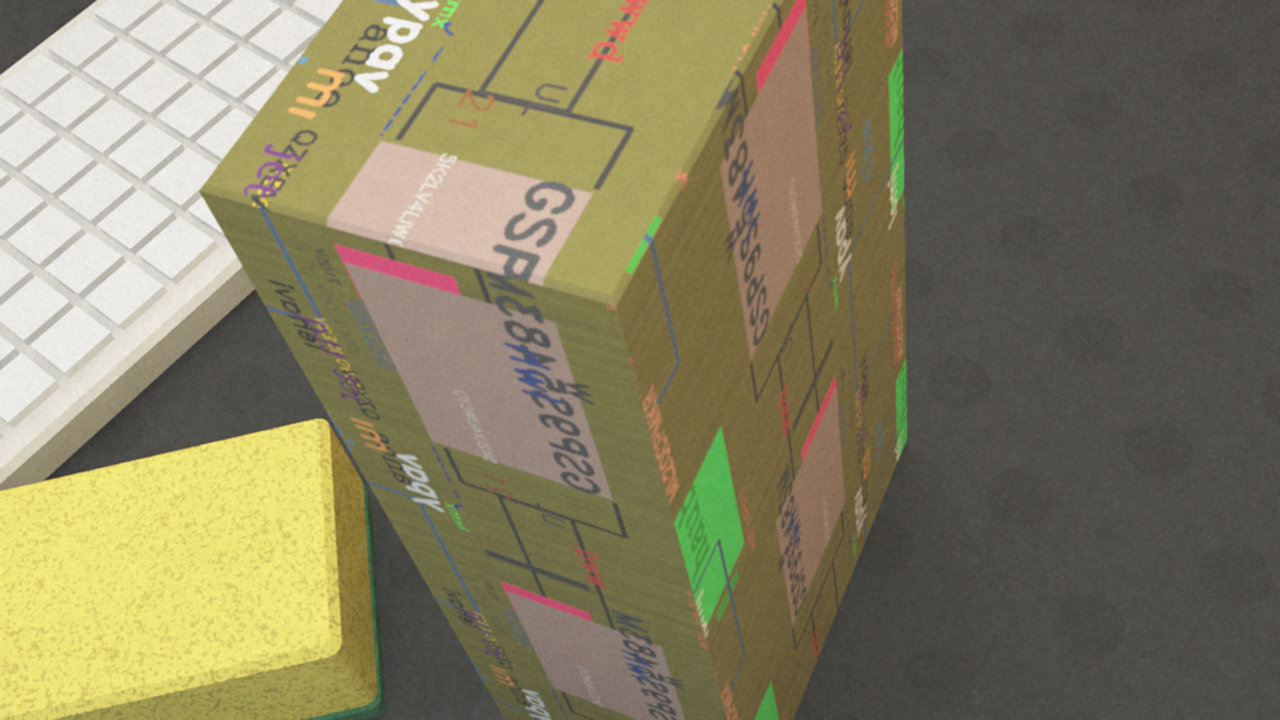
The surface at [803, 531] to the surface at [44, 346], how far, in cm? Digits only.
22.7
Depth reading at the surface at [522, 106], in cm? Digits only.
19.7
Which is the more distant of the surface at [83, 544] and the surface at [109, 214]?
surface at [109, 214]
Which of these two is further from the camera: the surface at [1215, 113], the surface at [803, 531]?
surface at [1215, 113]
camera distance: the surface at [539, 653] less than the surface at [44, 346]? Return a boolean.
True
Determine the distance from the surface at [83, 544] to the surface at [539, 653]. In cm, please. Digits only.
12.0
